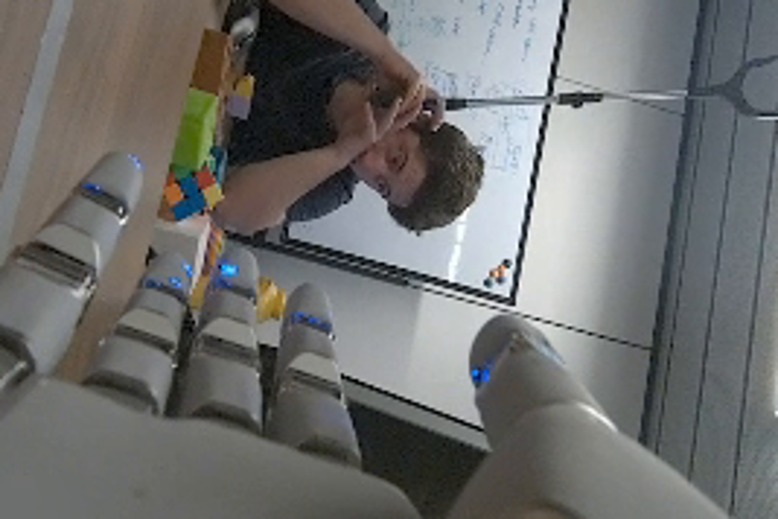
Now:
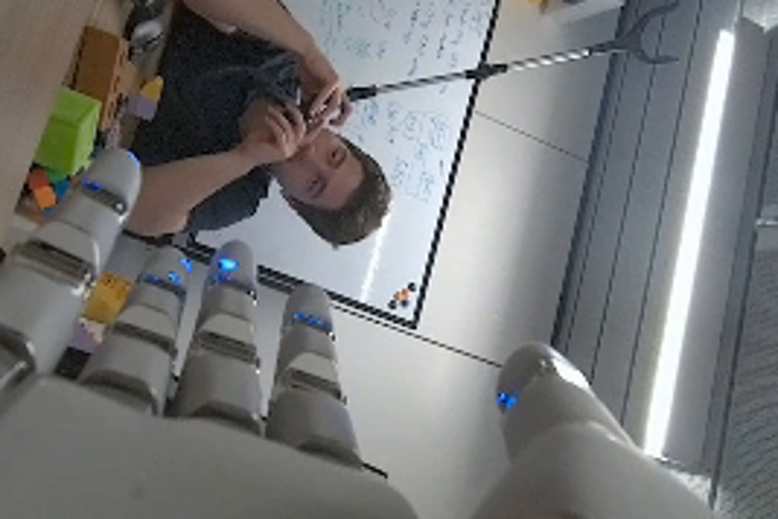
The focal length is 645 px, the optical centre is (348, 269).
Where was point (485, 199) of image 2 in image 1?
[575, 166]
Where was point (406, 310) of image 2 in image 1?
[502, 287]
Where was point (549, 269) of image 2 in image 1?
[649, 233]
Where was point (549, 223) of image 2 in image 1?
[645, 184]
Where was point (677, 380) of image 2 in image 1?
out of view
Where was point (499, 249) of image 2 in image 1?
[594, 216]
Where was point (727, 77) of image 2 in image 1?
out of view
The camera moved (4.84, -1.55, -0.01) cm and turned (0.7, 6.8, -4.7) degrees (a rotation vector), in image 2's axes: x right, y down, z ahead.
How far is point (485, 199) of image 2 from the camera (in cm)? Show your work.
In image 1: (575, 166)
Lens distortion: small, but non-square pixels can throw off triangulation
Depth by eye ≈ 240.2 cm
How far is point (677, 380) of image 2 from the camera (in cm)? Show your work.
In image 1: out of view, so can't triangulate
Depth by eye ≈ 177.0 cm
